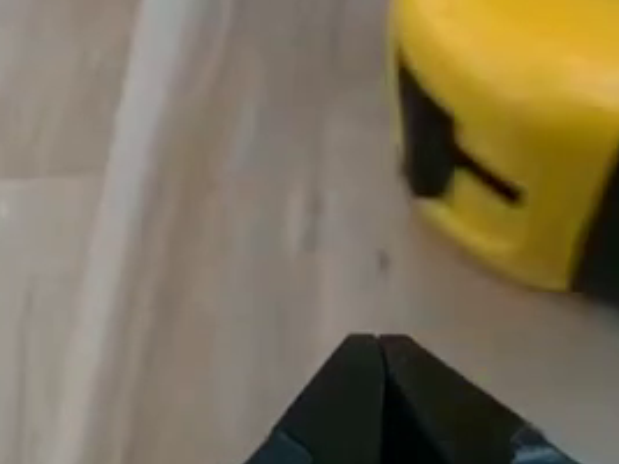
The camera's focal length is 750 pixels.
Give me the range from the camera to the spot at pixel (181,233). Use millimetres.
approx. 139 mm
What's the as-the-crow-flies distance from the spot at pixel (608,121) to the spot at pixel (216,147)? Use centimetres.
approx. 8 cm
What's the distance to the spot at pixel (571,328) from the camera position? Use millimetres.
approx. 121 mm
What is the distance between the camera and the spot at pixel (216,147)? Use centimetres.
approx. 15 cm
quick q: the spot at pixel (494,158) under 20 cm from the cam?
yes
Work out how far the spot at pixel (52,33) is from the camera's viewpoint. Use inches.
approx. 7 in
